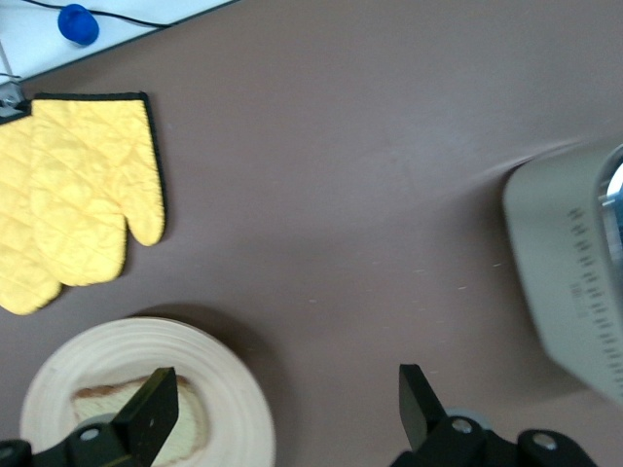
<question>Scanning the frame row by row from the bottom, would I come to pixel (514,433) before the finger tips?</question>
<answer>Yes.</answer>
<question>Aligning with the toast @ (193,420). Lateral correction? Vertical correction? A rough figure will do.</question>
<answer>Relative to where the gripper currently aims, the toast @ (193,420) lies 0.13 m left and 0.19 m down.</answer>
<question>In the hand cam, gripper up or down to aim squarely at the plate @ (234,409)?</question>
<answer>To be aimed dead at the plate @ (234,409), I should move in my camera view down.</answer>
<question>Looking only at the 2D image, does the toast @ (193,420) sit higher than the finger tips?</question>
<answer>No.</answer>
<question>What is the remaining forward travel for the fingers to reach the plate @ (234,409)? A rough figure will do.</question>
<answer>The forward offset of the plate @ (234,409) from the gripper's fingertips along the tool axis is 0.27 m.</answer>
